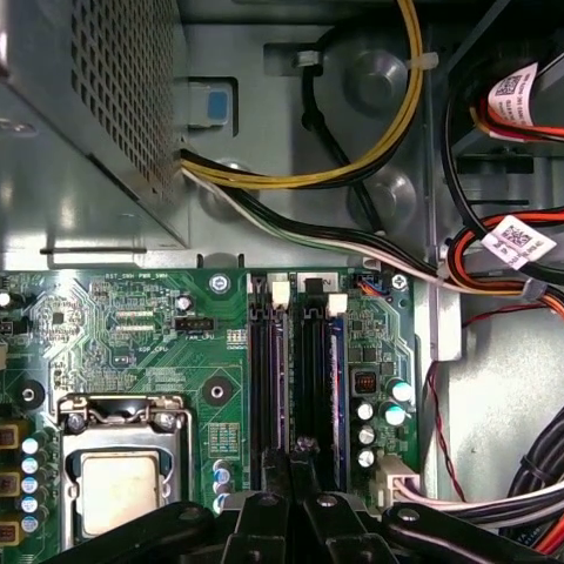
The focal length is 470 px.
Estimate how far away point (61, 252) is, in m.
0.190
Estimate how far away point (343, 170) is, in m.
0.161
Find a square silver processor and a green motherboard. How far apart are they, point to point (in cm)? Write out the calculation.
Square silver processor: at (120, 482), depth: about 17.9 cm
Green motherboard: at (37, 387), depth: about 18.5 cm
Offset across the image: about 5.0 cm
Depth offset = 18.5 - 17.9 = 0.6 cm
Total distance = sqrt(offset across the image^2 + depth offset^2) = sqrt(5.0^2 + 0.6^2) = 5.0 cm
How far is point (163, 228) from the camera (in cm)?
14.4
